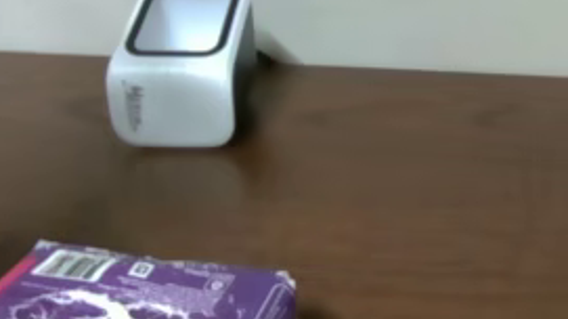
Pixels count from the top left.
### Figure out whether the purple packet at <179, 299> or the scanner at <183, 68> is nearer the camera.
The purple packet is closer to the camera.

### Figure out whether pixel <32, 296> or pixel <154, 22> is nearer the camera.
Pixel <32, 296> is closer to the camera.

### Figure out whether pixel <403, 22> or pixel <378, 311> is nearer the camera.
Pixel <378, 311> is closer to the camera.

### Figure out whether pixel <120, 177> or pixel <462, 259> is nearer the camera.
Pixel <462, 259> is closer to the camera.

### The scanner at <183, 68> to the purple packet at <179, 299>, how far?
They're about 0.239 meters apart.

